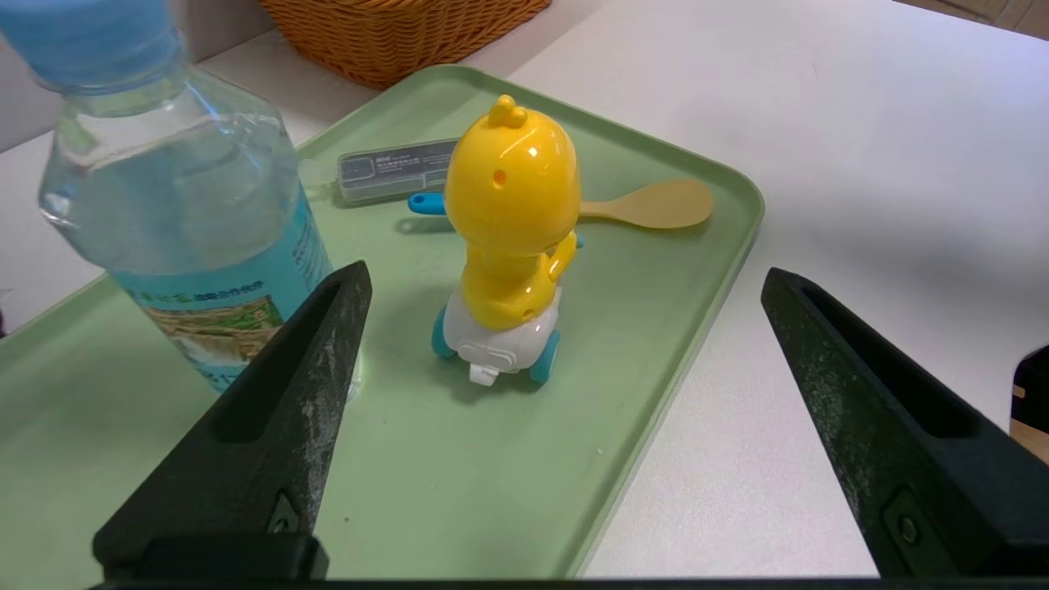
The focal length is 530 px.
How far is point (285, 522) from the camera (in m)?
0.074
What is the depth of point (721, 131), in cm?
38.5
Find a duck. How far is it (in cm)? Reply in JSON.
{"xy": [507, 221], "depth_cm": 17.9}
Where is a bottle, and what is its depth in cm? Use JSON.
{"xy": [179, 206], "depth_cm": 13.7}
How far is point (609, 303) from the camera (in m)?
0.279
